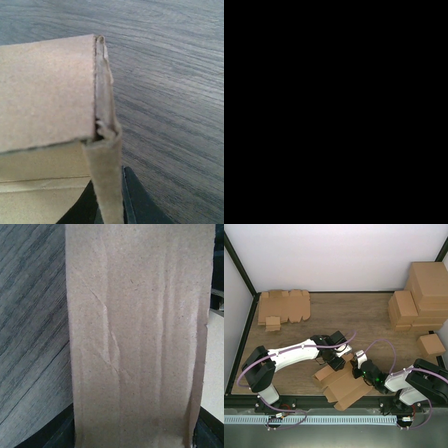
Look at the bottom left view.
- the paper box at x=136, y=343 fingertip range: 1.8 in
